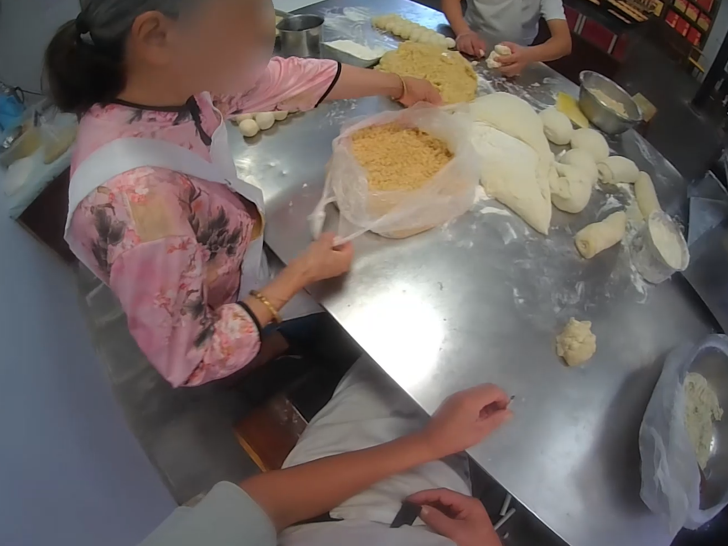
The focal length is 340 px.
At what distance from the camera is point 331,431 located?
551 mm

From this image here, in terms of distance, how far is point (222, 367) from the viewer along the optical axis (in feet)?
1.32

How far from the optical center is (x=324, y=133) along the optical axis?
73.1 cm

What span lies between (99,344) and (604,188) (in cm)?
214.3

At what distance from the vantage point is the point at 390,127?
2.338ft

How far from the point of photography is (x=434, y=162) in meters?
0.67

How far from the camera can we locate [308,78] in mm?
528

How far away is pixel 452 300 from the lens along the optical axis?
0.57 meters

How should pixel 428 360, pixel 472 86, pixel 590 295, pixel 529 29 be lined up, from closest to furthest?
pixel 428 360 → pixel 590 295 → pixel 472 86 → pixel 529 29

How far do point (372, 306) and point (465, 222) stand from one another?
0.25 m

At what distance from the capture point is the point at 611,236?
60.7 centimetres

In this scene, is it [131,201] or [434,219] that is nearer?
[131,201]

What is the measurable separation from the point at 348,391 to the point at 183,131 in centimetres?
53.1

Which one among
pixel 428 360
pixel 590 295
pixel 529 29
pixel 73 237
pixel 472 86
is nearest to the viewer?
pixel 73 237

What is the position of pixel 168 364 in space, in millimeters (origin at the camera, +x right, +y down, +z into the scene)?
(-234, 114, 353)

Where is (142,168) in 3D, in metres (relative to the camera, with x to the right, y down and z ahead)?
(-0.211, -0.099, 0.264)

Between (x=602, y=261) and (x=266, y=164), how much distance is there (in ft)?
2.55

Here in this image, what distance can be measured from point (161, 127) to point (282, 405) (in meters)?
0.56

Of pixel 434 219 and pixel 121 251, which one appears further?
pixel 434 219

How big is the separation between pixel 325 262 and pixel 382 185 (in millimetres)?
223

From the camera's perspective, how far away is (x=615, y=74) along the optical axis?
1.87m

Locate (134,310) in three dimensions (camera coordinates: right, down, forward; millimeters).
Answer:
(-243, 44, 303)

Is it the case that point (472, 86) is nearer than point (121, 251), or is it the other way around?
point (121, 251)
